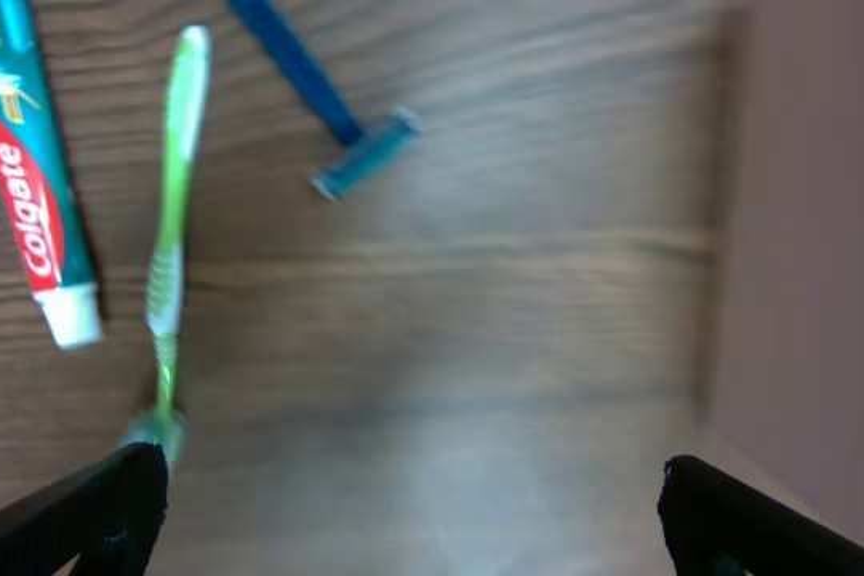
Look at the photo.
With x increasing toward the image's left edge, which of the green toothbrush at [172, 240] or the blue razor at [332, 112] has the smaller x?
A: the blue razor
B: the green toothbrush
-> A
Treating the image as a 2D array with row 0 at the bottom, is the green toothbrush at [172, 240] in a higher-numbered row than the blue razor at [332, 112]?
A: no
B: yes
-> A
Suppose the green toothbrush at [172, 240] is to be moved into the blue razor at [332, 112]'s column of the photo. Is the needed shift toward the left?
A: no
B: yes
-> A
